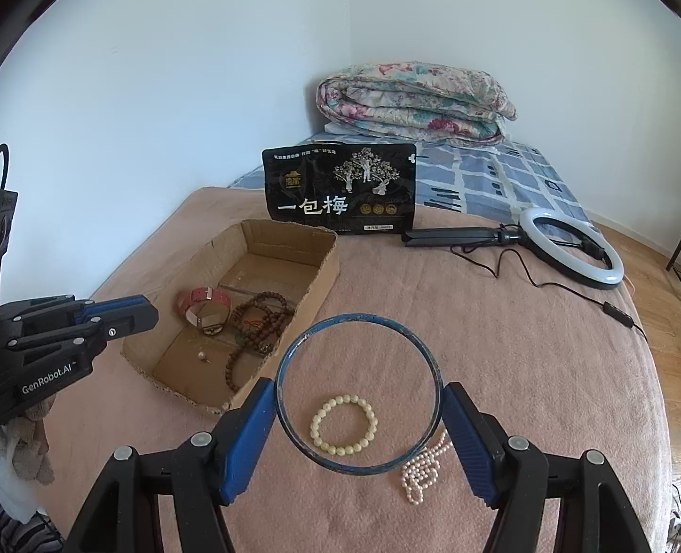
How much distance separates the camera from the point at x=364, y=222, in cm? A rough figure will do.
46 centimeters
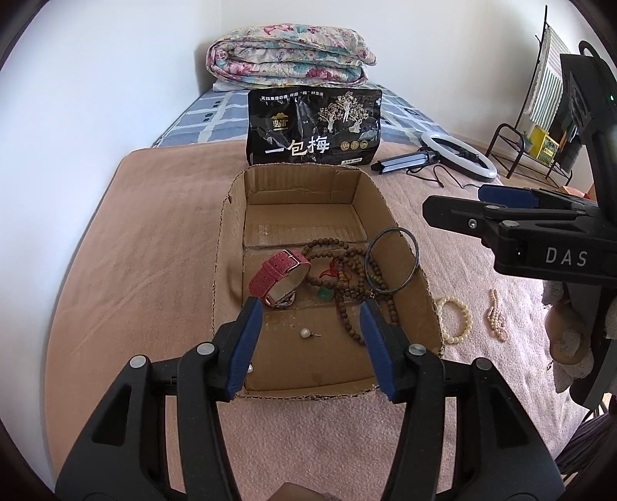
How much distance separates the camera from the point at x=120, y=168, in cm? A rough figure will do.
35 centimeters
